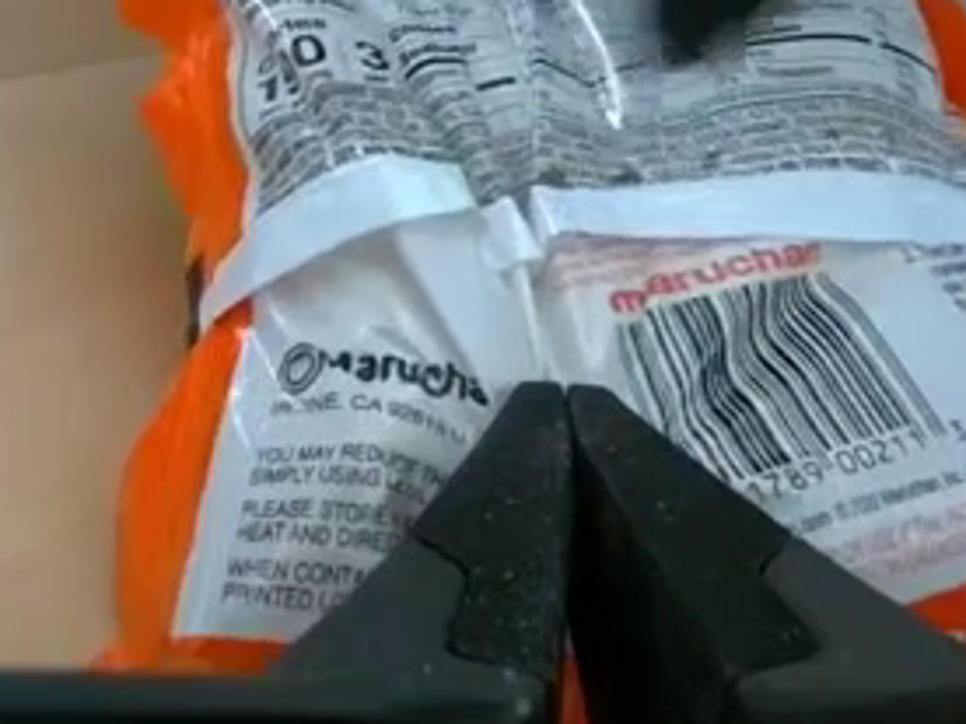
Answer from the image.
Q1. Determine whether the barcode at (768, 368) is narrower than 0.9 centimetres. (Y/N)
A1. N

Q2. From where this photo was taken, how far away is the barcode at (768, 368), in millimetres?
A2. 132 millimetres

